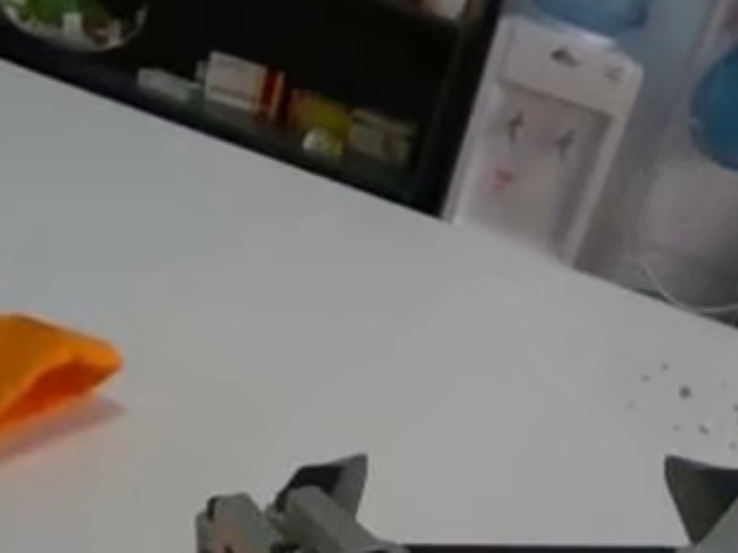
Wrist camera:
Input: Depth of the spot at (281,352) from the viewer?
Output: 43.9 cm.
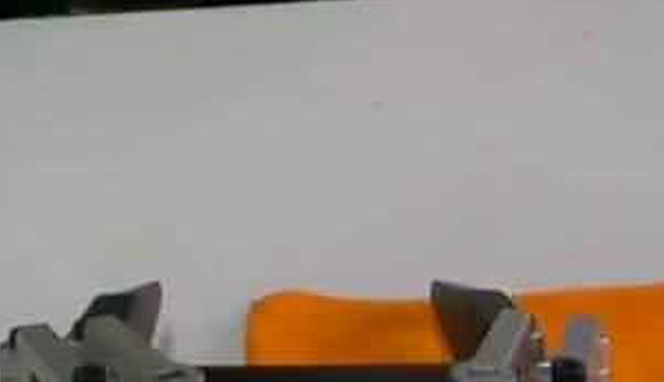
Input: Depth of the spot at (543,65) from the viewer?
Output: 37.1 cm.
